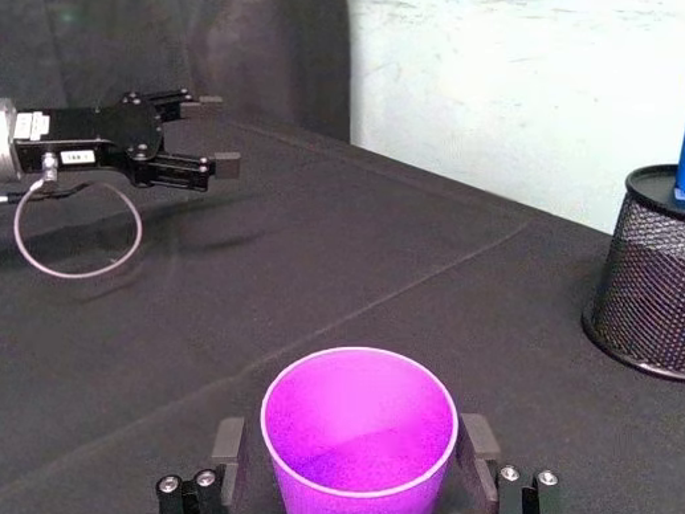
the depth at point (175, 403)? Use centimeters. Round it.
28 centimeters.
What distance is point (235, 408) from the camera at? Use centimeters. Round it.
28 centimeters.
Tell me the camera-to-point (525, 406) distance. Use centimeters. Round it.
28 centimeters.
